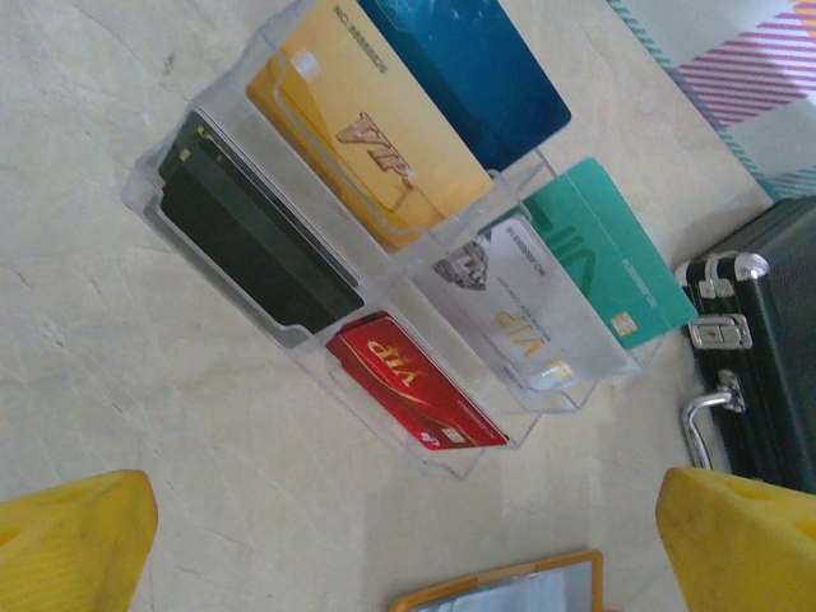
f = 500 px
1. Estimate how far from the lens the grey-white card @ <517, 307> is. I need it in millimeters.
212 mm
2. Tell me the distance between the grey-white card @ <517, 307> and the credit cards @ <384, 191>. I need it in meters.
0.07 m
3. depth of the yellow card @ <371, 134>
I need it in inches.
7 in
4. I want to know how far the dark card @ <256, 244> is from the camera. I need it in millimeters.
196 mm
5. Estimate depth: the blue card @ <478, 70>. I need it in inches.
7 in
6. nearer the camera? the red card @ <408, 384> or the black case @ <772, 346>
The red card
